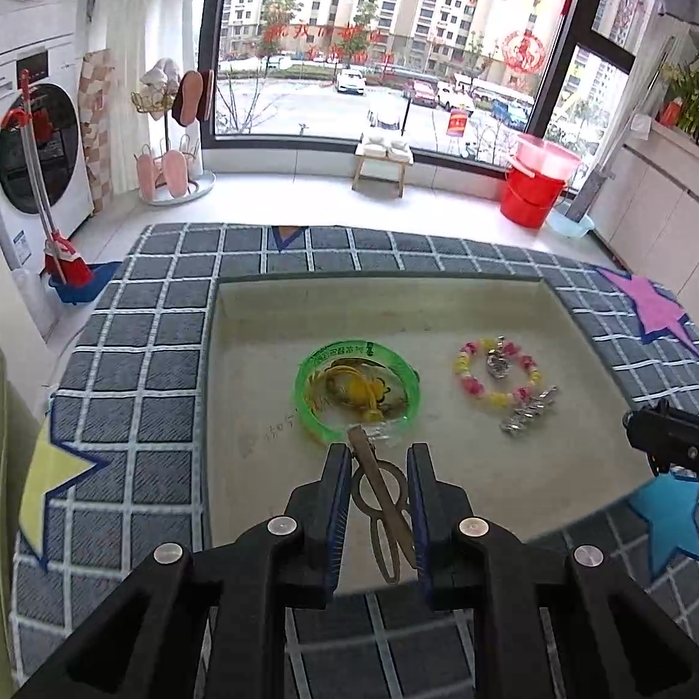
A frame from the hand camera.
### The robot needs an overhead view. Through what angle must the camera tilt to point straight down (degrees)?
42 degrees

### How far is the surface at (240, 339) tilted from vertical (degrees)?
88 degrees

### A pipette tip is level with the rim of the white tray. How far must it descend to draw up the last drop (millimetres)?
22mm

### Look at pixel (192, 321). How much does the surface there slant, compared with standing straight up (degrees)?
90 degrees

